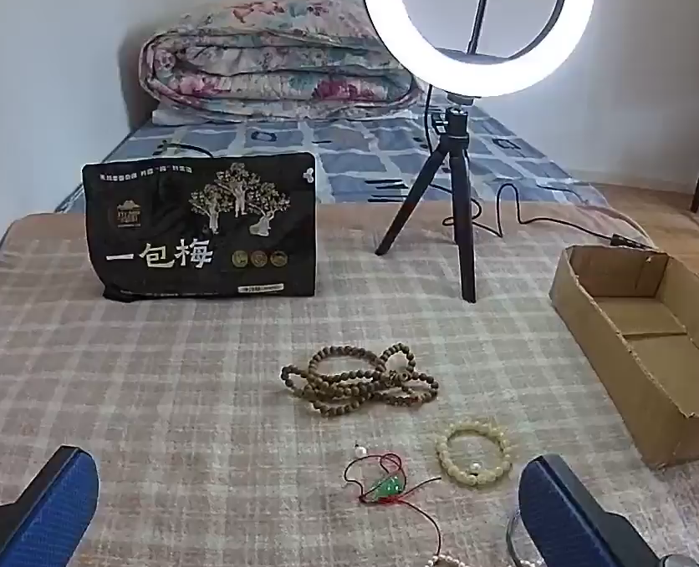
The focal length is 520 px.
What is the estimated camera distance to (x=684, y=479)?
0.331 m

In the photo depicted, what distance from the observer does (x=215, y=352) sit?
1.454ft

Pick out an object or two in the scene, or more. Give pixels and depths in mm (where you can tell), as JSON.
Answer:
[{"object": "folded quilt", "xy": [277, 63], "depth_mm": 1188}, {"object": "pale green bead bracelet", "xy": [473, 455]}, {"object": "checked blanket", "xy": [176, 451], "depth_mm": 345}, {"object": "tripod", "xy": [469, 234], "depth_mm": 550}, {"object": "brown bead necklace", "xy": [360, 373]}, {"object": "black snack bag", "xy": [201, 234], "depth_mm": 499}]

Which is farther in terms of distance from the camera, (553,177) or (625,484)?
(553,177)

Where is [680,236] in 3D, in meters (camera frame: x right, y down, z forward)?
(1.206, -0.182, 1.592)

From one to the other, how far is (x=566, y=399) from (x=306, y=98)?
104.6 cm

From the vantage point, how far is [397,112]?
4.320 ft

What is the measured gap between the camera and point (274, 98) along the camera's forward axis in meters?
1.223

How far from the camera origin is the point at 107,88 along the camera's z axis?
1021mm

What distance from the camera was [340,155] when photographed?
101.8 cm

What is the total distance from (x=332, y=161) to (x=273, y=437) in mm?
710

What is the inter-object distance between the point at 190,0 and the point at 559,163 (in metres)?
1.511

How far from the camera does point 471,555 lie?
0.287m

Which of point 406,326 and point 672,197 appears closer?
point 406,326

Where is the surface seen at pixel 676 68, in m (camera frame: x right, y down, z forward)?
(1.404, -0.919, 1.733)

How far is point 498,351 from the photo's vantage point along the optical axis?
0.467 m

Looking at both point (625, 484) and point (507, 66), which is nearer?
point (625, 484)

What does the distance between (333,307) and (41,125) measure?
0.597 metres
